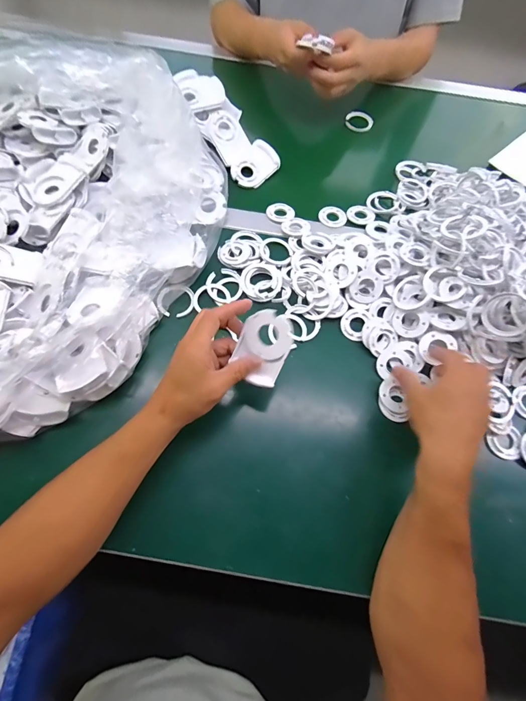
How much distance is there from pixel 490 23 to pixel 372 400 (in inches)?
97.97

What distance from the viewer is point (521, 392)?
1.400 ft

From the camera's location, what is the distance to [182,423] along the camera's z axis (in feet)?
1.11

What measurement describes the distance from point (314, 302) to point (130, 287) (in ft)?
0.77

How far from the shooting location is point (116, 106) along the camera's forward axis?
1.670 feet

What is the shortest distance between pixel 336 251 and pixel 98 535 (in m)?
0.45

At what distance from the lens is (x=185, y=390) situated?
324 mm

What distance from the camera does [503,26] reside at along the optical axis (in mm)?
1744

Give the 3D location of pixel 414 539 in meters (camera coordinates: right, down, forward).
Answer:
(0.139, 0.173, 0.300)

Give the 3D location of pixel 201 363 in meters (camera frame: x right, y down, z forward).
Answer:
(-0.061, 0.013, 0.326)

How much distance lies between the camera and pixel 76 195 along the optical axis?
18.87 inches

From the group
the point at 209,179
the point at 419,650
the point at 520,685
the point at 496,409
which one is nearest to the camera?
the point at 419,650

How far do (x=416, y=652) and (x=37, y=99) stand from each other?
0.83 meters

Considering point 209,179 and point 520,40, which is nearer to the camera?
point 209,179

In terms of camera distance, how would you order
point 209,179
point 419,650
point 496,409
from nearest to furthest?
point 419,650 < point 496,409 < point 209,179

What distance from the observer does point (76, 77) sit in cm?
49.7

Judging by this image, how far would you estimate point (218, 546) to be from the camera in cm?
35.1

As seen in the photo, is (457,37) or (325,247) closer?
(325,247)

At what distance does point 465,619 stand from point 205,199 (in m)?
0.57

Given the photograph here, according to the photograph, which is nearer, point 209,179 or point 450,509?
point 450,509

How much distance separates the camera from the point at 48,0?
1.27m

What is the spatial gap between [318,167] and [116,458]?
709 millimetres

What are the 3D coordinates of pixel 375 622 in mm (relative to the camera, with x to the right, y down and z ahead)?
(107, 258, 311)
